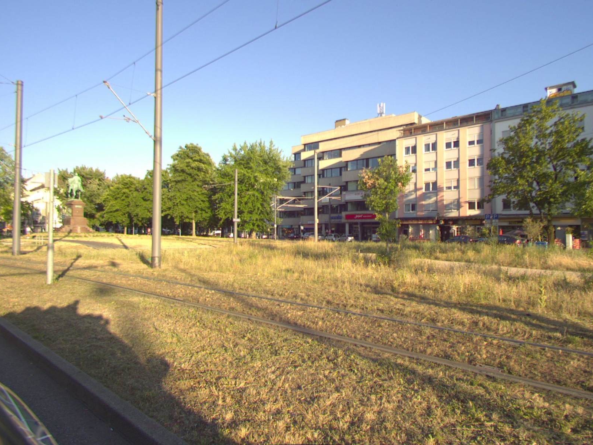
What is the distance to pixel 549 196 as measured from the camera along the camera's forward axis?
37.1 metres

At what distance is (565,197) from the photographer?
111 feet

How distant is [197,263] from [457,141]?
4608 centimetres

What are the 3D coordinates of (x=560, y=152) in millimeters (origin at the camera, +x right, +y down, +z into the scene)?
(24381, -6303, 33384)

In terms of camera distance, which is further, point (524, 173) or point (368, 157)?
point (368, 157)

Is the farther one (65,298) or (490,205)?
(490,205)

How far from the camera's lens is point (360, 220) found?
229ft

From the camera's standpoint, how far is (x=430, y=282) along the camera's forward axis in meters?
11.1

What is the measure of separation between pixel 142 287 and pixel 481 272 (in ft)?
34.5

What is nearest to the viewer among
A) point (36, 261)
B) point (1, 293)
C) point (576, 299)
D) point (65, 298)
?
point (576, 299)

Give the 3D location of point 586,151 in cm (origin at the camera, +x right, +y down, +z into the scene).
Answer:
(2724, -650, 3397)

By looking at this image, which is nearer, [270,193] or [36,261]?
[36,261]

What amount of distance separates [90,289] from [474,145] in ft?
172

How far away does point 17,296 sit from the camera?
28.0ft

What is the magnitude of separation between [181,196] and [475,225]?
4555 cm

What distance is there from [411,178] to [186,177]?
5326 cm

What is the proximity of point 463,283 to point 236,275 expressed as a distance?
295 inches

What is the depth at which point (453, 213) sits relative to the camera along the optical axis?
52.6 metres

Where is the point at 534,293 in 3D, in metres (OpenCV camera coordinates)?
(6.19, 1.78, 9.43)

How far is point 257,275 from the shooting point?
12.8m

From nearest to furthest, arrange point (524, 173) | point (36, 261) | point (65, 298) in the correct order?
point (65, 298)
point (36, 261)
point (524, 173)

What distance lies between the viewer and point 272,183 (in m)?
56.4

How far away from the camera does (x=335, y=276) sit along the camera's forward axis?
13164 millimetres
